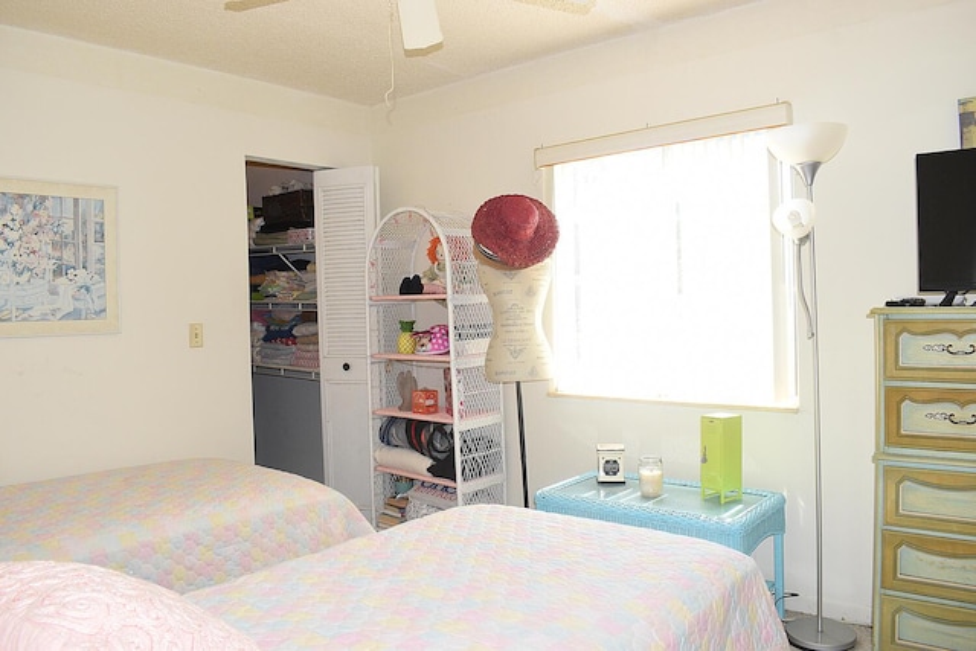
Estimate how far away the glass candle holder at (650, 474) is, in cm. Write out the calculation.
Opposite edges: (651, 456), (650, 498)
Real size ≈ 16.1 cm
Size in the image = √((651 - 650)² + (498 - 456)²) = 42 px
Focal length ≈ 770 px
Distance from the camera = focal length · real size / size in the image = 770 · 16.1 / 42 = 295.2 cm
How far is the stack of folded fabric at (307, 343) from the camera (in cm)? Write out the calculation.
Opposite edges: (306, 322), (307, 370)
Real size ≈ 28.6 cm
Size in the image = √((307 - 306)² + (370 - 322)²) = 48 px
Distance from the camera = focal length · real size / size in the image = 770 · 28.6 / 48 = 458.8 cm
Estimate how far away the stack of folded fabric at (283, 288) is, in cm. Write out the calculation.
Opposite edges: (258, 287), (316, 288)
Real size ≈ 35.3 cm
Size in the image = √((316 - 258)² + (288 - 287)²) = 58 px
Distance from the camera = focal length · real size / size in the image = 770 · 35.3 / 58 = 468.6 cm
